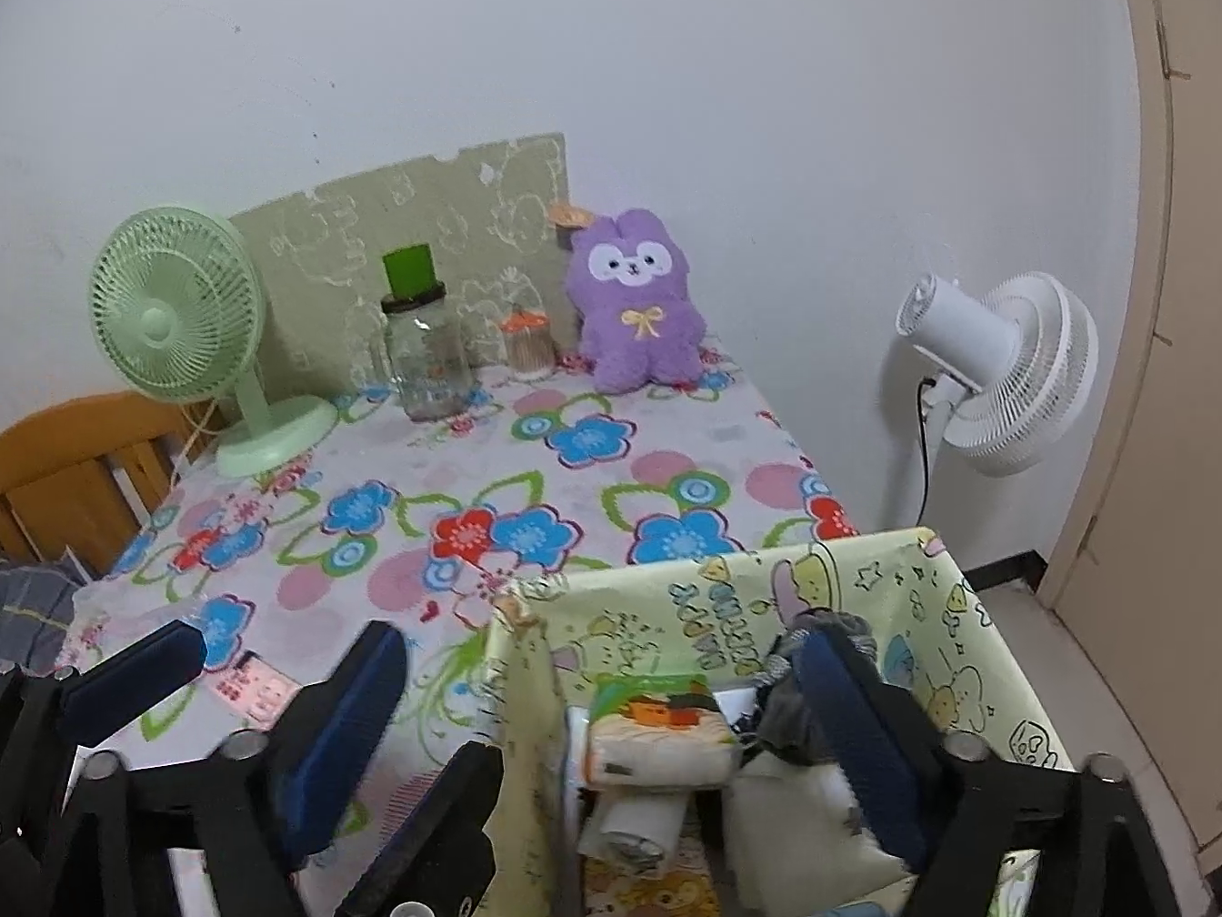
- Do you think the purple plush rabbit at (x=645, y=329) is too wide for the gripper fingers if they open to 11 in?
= Nope
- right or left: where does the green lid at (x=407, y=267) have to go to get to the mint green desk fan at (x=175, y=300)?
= left
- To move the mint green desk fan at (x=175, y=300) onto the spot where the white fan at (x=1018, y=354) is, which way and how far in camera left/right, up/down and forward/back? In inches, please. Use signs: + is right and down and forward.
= +36.4, +0.6, +5.8
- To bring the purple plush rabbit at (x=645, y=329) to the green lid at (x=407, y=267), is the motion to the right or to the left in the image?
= left
